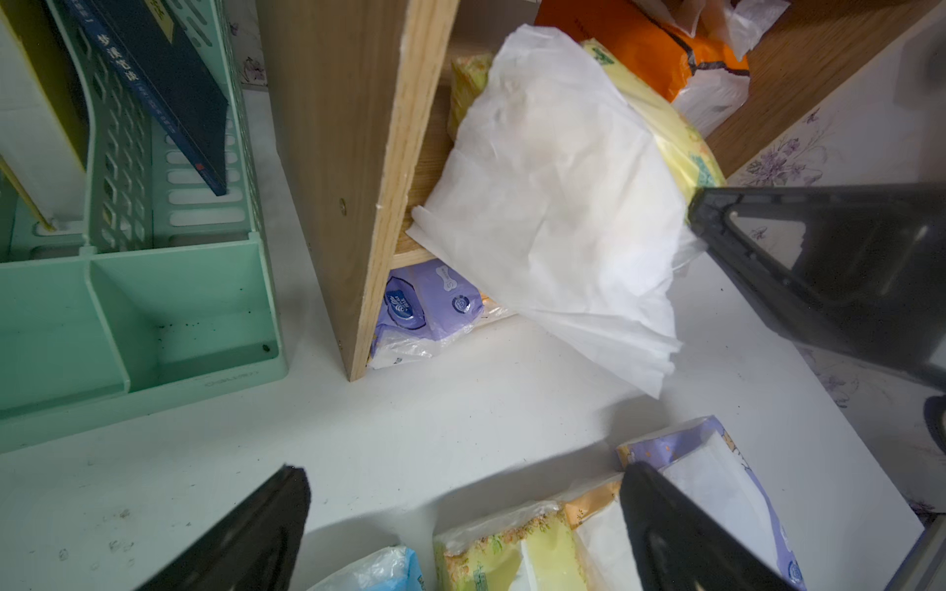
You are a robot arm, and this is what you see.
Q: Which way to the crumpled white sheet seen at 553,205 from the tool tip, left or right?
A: right
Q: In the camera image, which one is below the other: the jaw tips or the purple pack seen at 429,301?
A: the jaw tips
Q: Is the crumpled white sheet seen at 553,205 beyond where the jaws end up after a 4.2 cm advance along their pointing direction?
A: yes
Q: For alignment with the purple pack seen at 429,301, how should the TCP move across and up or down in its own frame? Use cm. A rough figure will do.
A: left 3 cm and down 4 cm
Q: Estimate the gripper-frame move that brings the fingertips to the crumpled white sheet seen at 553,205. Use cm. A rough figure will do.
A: right 3 cm, up 6 cm and forward 6 cm
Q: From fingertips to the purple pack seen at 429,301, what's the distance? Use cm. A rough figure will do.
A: 17 cm
